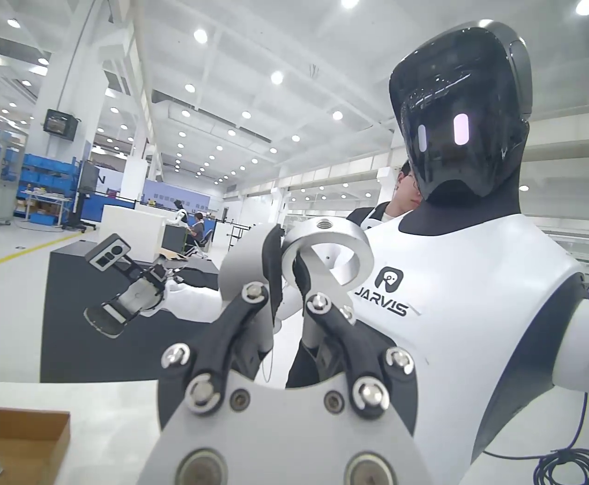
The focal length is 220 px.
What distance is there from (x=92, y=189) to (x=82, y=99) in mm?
2072

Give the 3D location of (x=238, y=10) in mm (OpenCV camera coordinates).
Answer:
(-900, -3731, 3336)

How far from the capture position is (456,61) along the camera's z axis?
0.797ft

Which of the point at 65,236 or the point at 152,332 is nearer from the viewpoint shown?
the point at 152,332

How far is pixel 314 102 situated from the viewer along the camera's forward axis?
519.0 cm

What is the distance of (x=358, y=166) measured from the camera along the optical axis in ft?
22.410

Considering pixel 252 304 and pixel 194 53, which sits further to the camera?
pixel 194 53

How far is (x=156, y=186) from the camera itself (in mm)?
6544

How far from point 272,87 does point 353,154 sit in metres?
3.111

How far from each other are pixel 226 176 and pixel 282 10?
514.6 centimetres

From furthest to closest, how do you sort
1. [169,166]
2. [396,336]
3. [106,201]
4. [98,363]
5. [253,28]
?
1. [169,166]
2. [106,201]
3. [253,28]
4. [98,363]
5. [396,336]

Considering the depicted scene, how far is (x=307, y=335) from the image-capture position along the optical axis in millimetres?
93

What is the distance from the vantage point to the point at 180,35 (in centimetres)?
403.3

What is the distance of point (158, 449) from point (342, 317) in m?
0.066

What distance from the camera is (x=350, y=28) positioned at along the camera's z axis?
3.398 metres

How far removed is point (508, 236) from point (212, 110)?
24.040ft

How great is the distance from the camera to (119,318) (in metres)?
0.330

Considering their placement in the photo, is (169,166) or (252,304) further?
(169,166)

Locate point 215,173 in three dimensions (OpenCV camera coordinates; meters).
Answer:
(-2.730, -2.389, 7.558)

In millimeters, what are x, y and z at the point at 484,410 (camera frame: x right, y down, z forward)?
(190, 166, 204)

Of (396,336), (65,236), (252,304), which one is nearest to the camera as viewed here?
(252,304)

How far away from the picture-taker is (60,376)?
2.879 feet

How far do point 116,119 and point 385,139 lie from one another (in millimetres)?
7877
